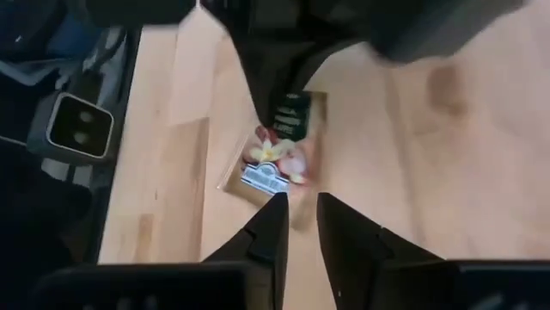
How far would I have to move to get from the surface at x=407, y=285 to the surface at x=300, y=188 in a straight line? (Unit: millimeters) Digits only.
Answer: 115
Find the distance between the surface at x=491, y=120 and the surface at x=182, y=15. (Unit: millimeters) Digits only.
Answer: 149
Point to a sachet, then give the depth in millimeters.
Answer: x=275, y=164, 164 mm
